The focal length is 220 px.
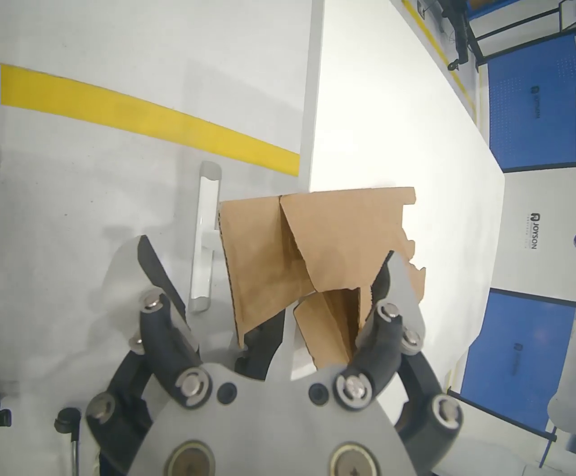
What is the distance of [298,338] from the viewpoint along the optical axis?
7.04 inches

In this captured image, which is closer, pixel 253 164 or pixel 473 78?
pixel 253 164

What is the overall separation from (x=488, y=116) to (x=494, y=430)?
393.7 centimetres

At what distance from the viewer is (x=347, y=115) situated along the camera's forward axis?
177 millimetres

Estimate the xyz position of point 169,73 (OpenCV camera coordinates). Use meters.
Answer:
(-0.321, -0.512, 0.626)

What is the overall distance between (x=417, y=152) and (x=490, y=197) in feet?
1.819

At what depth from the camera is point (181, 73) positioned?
0.646 m

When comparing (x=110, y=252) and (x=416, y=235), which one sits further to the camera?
(x=110, y=252)

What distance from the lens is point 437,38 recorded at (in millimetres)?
1758

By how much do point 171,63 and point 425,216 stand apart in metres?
0.806

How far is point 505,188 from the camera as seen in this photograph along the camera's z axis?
2.403 meters

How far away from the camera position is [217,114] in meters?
0.723

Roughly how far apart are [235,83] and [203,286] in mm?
726

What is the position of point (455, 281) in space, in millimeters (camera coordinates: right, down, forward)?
(387, 84, 445)

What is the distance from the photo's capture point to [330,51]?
161 mm

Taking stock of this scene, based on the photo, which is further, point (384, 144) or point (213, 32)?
point (213, 32)

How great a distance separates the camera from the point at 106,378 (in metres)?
0.577
